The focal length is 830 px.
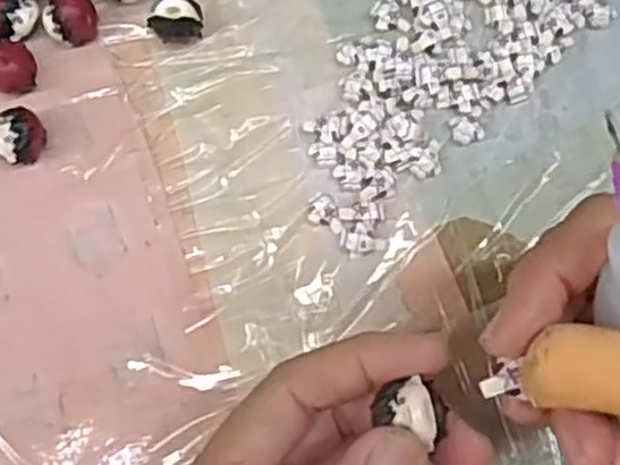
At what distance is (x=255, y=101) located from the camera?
0.31m

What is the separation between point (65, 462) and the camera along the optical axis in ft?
0.91

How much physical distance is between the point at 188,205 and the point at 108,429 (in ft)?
0.27

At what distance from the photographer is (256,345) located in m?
0.29

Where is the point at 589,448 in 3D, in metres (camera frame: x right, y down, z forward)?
(0.070, 0.054, 0.215)

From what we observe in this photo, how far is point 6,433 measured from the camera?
281 millimetres

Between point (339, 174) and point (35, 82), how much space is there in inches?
4.79

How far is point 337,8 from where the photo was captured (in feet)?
1.07

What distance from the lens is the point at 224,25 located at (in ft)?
1.05

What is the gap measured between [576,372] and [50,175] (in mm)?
197

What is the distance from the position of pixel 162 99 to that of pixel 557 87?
152mm

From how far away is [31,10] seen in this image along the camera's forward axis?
1.004 feet

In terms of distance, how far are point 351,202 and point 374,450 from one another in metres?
0.11

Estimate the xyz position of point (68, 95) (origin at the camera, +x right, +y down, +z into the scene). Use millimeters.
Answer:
(-93, -53, 311)

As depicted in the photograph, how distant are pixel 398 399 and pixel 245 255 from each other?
0.313 ft

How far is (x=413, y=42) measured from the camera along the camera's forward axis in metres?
0.31

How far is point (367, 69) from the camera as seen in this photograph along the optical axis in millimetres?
310

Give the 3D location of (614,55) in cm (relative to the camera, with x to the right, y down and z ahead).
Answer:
(11.9, -7.0, 32.4)
